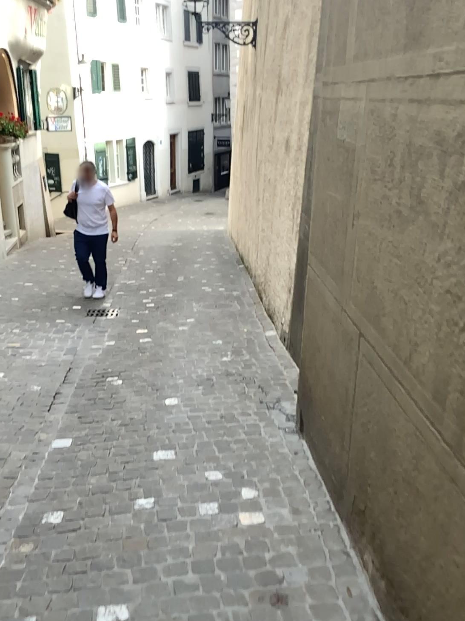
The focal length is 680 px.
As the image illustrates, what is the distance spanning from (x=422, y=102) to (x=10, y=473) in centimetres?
256

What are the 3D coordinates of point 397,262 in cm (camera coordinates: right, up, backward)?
(52, 15, -217)

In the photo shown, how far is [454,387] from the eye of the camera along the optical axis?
1701mm

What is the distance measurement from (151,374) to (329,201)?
7.26 ft

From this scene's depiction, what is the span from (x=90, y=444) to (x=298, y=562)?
5.03ft

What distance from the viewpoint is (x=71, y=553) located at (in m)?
2.64

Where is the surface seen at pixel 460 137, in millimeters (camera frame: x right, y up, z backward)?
(554, 418, -1666)

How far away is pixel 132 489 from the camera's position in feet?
10.4

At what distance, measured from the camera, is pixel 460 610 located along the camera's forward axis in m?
1.62

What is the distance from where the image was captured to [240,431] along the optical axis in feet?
12.4

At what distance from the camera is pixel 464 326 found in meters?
1.65

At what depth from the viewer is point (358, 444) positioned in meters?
2.64

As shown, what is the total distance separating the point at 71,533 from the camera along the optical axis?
2777 millimetres

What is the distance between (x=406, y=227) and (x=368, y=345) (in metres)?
0.58

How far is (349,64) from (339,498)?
184cm

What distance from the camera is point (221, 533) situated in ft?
9.03

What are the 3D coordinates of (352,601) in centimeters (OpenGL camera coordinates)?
(41, -100, -231)
